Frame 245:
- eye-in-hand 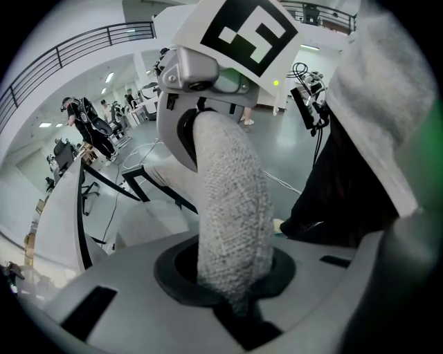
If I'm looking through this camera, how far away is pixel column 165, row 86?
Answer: 0.08m.
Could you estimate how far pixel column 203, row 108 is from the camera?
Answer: 0.12m.
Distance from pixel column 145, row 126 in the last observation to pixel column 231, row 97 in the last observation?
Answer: 3.68m.
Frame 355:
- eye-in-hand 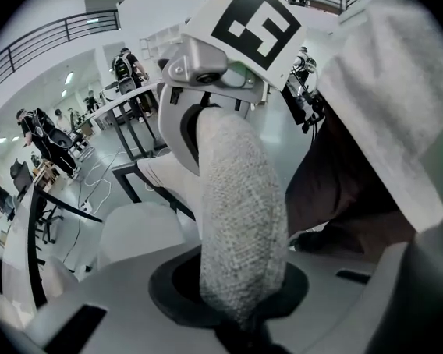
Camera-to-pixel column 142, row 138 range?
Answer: 1.78m.
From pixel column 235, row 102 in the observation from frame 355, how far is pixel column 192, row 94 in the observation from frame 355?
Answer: 0.05m.
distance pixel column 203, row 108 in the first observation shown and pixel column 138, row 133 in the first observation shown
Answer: 3.35m.
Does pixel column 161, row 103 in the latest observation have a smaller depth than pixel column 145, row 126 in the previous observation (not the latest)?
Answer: Yep.
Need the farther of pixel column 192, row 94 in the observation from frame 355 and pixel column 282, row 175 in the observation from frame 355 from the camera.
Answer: Pixel column 282, row 175 in the observation from frame 355.
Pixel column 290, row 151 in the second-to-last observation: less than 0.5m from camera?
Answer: Nope.
